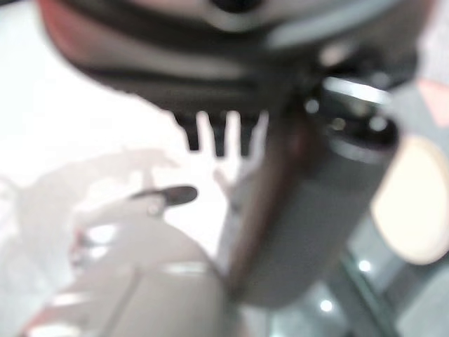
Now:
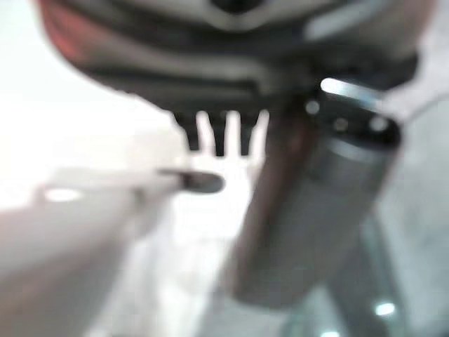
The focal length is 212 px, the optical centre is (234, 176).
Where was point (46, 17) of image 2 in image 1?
on the gripper
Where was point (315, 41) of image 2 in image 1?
on the gripper
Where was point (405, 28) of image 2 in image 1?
on the gripper
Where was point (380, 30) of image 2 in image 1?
on the gripper
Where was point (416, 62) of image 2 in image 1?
on the gripper
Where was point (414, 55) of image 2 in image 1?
on the gripper
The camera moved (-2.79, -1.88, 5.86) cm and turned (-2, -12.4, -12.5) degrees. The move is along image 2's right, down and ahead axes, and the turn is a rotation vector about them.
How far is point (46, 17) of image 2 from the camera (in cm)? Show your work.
Same point in image 1: it moves with the camera, so can't triangulate
Depth: about 4.5 cm
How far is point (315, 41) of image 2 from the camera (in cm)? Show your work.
Same point in image 1: it moves with the camera, so can't triangulate
Depth: about 4.0 cm
